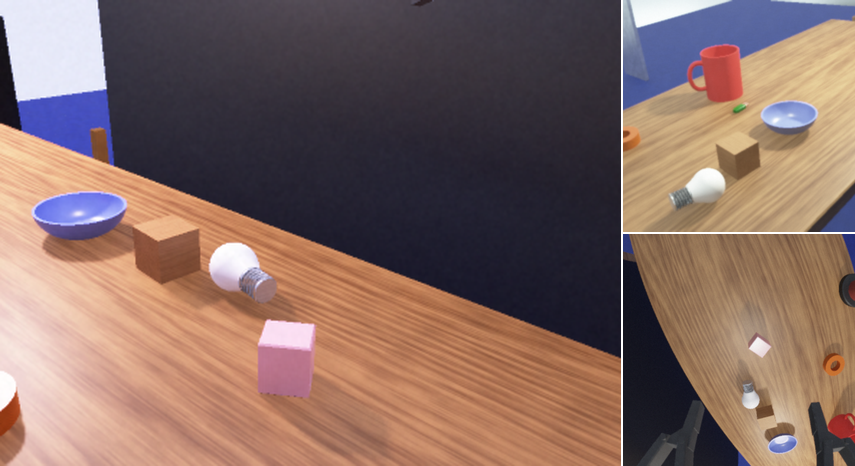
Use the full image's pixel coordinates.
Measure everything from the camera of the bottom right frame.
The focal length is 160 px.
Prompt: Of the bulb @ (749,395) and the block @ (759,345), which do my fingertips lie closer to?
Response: the block

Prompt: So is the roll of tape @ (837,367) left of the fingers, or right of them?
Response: right

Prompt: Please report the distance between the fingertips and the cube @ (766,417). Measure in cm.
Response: 32.5 cm

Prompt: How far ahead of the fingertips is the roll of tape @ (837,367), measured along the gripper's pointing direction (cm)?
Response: 23.8 cm

